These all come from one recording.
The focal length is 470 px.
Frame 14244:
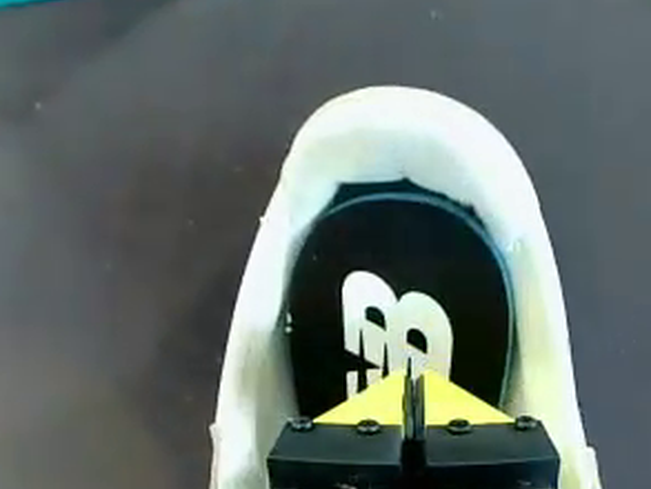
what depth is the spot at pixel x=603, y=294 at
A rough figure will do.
around 7 inches

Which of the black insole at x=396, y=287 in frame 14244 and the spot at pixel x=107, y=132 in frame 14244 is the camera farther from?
the spot at pixel x=107, y=132 in frame 14244

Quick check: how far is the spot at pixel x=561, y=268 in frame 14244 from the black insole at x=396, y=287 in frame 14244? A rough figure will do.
around 4 inches

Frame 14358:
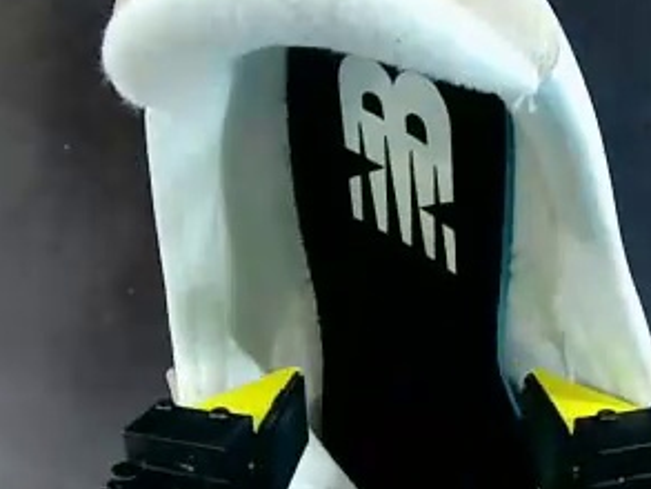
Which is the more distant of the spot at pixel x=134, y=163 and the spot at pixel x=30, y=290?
the spot at pixel x=30, y=290

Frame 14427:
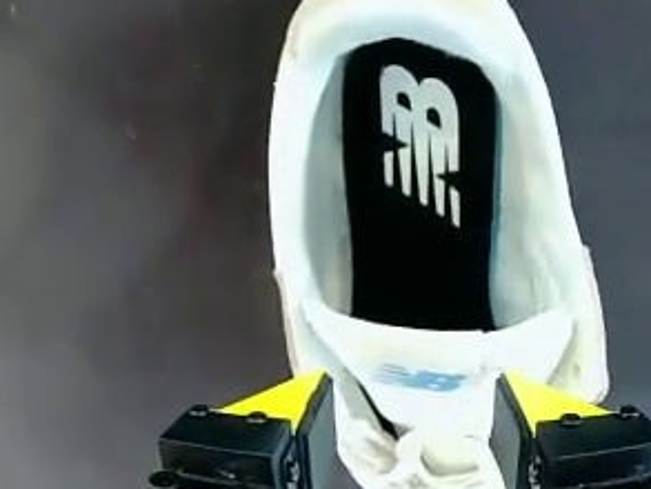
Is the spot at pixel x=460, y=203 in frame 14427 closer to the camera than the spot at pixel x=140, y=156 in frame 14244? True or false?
true

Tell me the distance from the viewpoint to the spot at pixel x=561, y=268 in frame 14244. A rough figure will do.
around 7 inches

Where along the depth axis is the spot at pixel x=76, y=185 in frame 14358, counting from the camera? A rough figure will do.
around 8 inches

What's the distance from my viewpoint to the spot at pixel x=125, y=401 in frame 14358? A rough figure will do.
around 10 inches

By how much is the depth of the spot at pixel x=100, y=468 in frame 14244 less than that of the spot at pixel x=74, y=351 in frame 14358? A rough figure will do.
2 inches

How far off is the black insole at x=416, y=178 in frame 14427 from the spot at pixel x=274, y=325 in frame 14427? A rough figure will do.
around 5 inches

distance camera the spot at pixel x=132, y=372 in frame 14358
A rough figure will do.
around 9 inches

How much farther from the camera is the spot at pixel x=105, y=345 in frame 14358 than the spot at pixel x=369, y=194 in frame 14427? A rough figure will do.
2 inches

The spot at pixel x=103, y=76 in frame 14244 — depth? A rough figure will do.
around 10 inches

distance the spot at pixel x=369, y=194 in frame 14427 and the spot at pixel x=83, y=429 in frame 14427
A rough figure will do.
around 13 inches

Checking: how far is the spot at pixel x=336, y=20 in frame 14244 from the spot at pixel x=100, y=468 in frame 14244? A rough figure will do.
around 10 inches

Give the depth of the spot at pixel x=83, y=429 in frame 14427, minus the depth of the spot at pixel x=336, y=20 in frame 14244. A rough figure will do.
4 inches

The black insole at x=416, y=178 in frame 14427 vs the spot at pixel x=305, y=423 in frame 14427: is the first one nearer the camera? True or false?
false

